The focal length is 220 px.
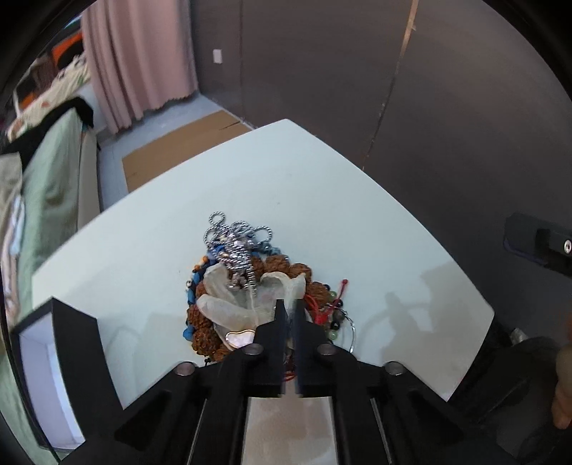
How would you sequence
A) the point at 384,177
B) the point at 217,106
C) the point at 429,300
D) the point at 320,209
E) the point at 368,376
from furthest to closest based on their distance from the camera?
the point at 217,106, the point at 384,177, the point at 320,209, the point at 429,300, the point at 368,376

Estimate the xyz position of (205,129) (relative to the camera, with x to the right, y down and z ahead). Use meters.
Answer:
(-0.453, -0.655, 1.025)

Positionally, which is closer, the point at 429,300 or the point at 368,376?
the point at 368,376

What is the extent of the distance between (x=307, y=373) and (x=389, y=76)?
60.9 cm

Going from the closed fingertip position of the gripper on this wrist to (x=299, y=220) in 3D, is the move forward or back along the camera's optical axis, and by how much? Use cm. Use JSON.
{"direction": "forward", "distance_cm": 6.7}

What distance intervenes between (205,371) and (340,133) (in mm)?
726

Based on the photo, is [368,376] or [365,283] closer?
[368,376]

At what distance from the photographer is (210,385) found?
6.2 centimetres

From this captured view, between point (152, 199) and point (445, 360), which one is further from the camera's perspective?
point (152, 199)

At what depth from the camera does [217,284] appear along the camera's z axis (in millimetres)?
128

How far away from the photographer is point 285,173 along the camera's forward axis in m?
0.226

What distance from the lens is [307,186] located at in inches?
8.54

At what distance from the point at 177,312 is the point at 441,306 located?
0.226 meters

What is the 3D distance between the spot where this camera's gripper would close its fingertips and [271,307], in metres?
0.011

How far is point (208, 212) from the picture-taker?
199 mm

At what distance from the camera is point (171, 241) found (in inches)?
7.16

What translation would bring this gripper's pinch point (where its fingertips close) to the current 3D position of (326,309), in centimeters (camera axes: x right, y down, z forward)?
(2.7, 0.7, 1.5)

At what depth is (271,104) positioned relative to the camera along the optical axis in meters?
0.801

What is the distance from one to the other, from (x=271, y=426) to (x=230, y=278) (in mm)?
109

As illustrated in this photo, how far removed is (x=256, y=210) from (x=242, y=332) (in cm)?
11.5

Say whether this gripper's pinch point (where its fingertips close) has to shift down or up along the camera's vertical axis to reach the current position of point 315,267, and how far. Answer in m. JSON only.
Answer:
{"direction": "up", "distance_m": 0.020}

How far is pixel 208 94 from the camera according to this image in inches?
46.91

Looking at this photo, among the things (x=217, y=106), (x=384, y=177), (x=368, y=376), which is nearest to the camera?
(x=368, y=376)

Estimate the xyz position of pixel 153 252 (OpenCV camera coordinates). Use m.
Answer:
(-0.123, 0.004, 0.176)

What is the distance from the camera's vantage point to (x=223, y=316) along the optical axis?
12.5 cm

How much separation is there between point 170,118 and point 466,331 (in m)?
1.629

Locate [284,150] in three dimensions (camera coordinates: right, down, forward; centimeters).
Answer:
(-0.3, -11.6, 24.4)
